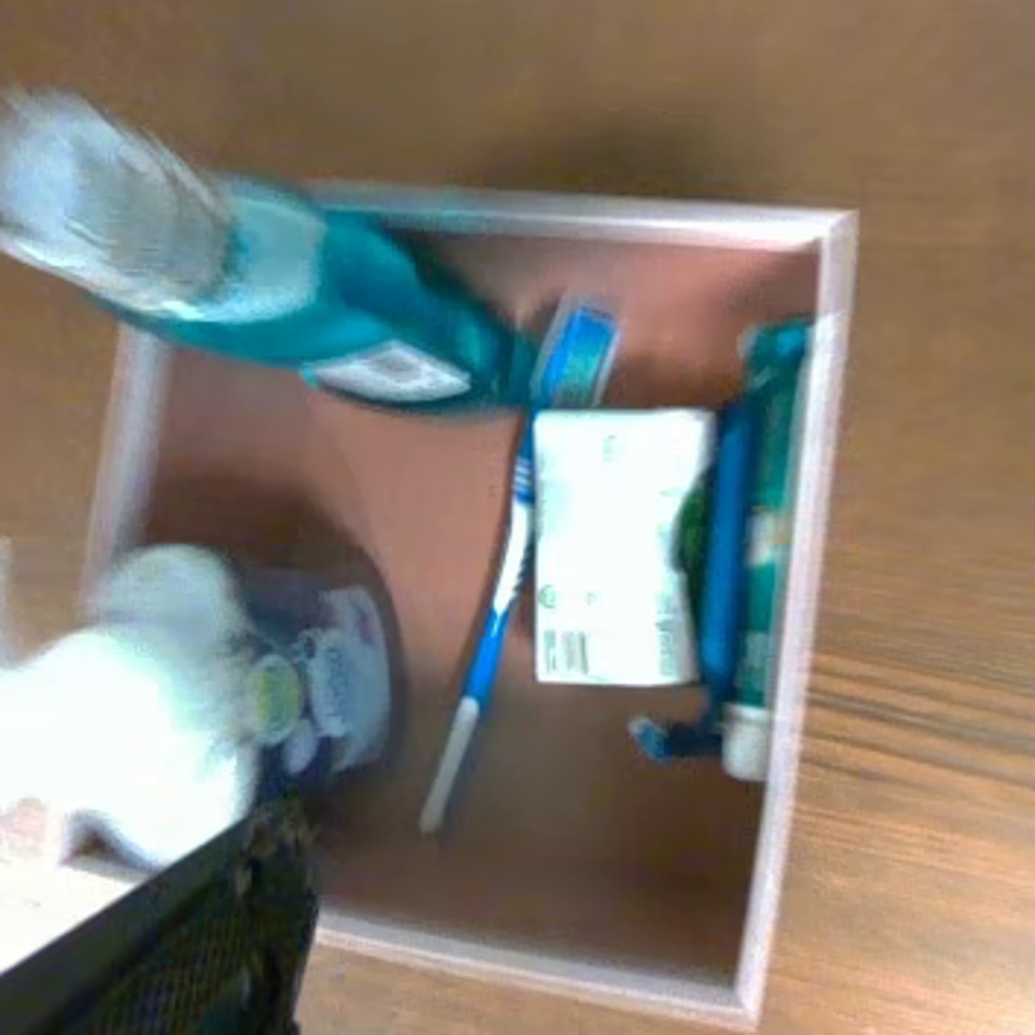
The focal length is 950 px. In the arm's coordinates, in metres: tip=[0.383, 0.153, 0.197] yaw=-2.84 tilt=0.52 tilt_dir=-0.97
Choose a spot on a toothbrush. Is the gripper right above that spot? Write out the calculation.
Toothbrush: pixel (577, 349)
Going straight down, the gripper lands at: (761, 688)
Error right in the image ≈ -0.068 m
Error up in the image ≈ 0.105 m
Image right, in the arm's axes = (cos(yaw), sin(yaw)) = (cos(-2.84), sin(-2.84)) = (-0.955, -0.297)
Image up, in the arm's axes = (-sin(yaw), cos(yaw)) = (0.297, -0.955)
Move = error right × image right + error up × image up = -0.068 × (-0.955, -0.297) + 0.105 × (0.297, -0.955) = (0.096, -0.080) m
New position = tip + move = (0.383, 0.153) + (0.096, -0.080) = (0.479, 0.073) m
Distance to move = √(0.096² + (-0.080)²) = 0.125 m
Lined up (within 0.02 m)? 0.125 ≥ 0.02, so no
